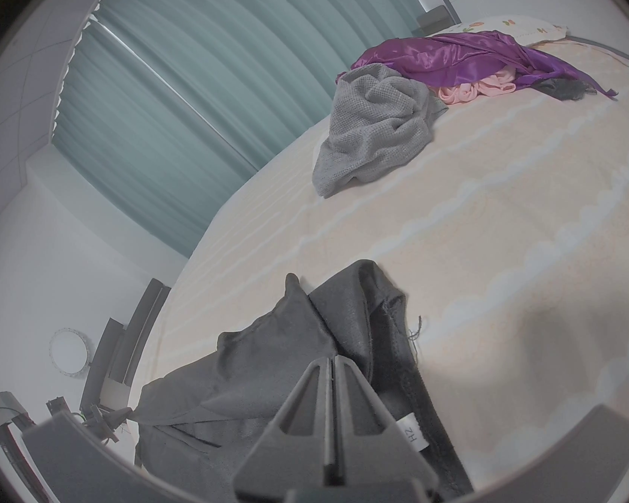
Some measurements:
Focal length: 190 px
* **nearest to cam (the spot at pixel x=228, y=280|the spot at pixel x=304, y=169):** The spot at pixel x=228, y=280.
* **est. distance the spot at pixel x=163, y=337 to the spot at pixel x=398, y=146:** 0.75 m.
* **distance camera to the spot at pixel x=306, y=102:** 1.15 m.
